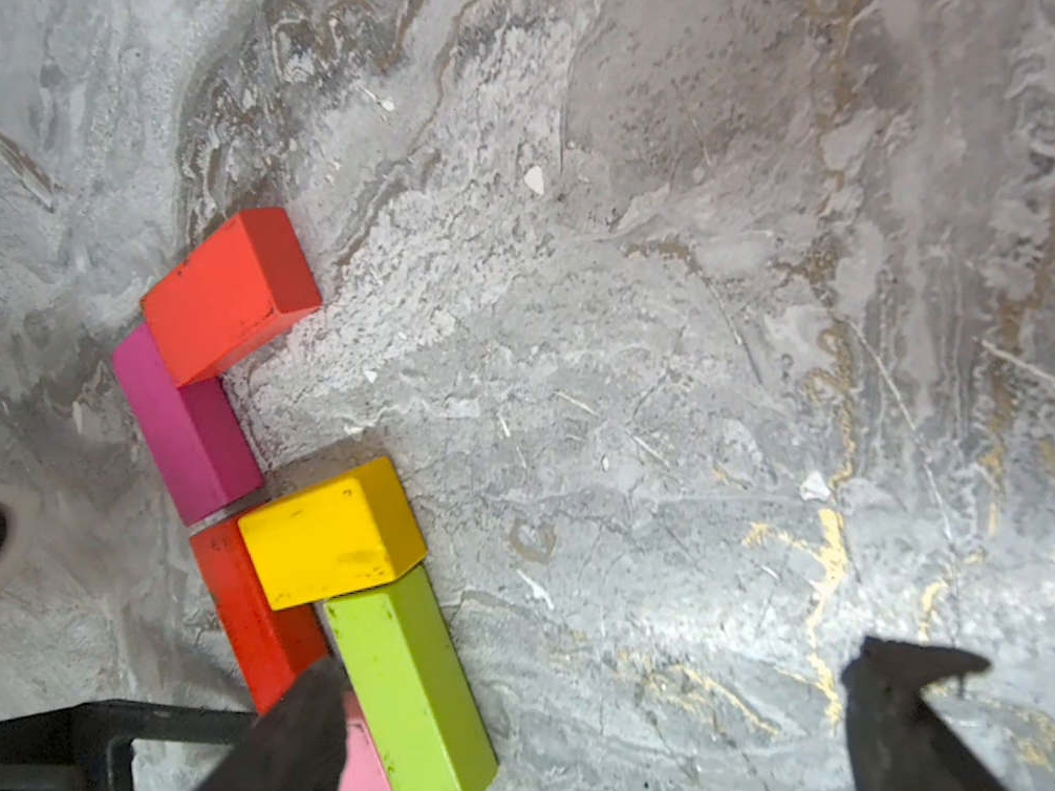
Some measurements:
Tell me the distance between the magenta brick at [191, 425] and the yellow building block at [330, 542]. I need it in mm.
63 millimeters.
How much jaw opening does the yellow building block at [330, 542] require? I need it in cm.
3.0 centimeters.
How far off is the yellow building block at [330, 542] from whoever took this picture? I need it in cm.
20.2 centimeters.
